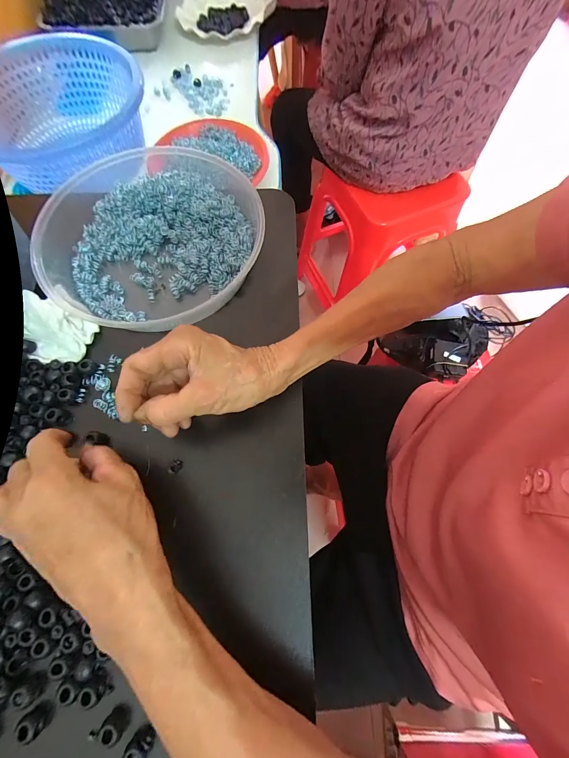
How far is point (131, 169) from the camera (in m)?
0.311
